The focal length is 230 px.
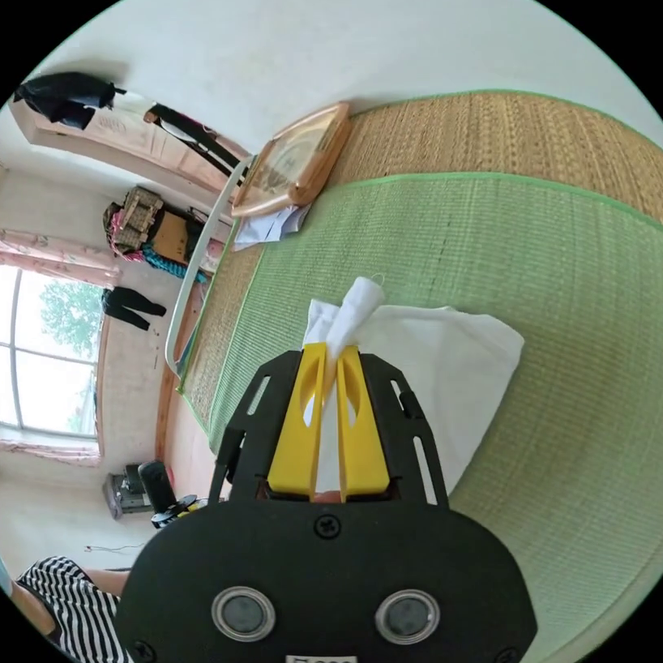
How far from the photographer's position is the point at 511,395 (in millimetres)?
200

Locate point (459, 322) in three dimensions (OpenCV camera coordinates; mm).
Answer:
(156, -13, 252)

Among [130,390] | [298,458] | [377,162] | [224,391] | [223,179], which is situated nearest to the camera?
[298,458]

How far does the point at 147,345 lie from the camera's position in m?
2.234

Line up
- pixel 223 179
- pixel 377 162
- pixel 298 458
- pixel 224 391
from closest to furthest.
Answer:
pixel 298 458, pixel 377 162, pixel 224 391, pixel 223 179

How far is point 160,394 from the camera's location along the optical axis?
96.76 inches

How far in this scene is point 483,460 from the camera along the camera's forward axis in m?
0.200

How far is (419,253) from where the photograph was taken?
31.0cm

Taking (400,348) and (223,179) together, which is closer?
(400,348)

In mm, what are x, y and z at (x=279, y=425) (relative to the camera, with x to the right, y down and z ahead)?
(-18, 32, 73)

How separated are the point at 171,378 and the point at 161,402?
0.426 meters

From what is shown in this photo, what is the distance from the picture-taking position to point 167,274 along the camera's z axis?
2221mm

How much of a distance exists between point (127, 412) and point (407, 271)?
3.573 m

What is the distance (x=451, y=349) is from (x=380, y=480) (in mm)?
235

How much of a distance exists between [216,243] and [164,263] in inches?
22.49

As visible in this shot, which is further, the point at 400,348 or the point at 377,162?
the point at 377,162

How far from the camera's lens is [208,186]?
1374mm

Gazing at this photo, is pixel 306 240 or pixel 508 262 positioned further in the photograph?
pixel 306 240

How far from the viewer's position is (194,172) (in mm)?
1183

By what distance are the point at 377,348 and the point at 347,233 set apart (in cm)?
23.0

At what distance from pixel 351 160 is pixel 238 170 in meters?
0.531

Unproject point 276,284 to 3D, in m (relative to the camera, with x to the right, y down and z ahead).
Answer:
(-0.124, -0.109, 0.505)

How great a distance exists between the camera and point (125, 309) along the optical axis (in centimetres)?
189.9
